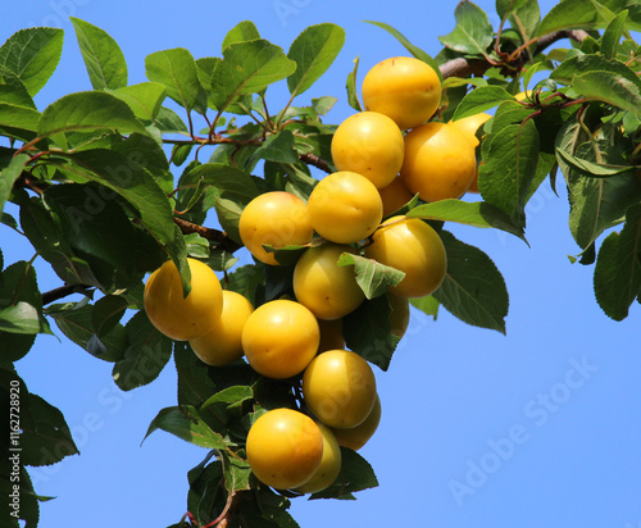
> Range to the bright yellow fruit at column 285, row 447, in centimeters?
42.6 centimeters
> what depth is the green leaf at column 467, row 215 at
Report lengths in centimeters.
45.8 centimeters
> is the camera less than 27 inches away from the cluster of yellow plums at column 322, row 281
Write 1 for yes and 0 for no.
1
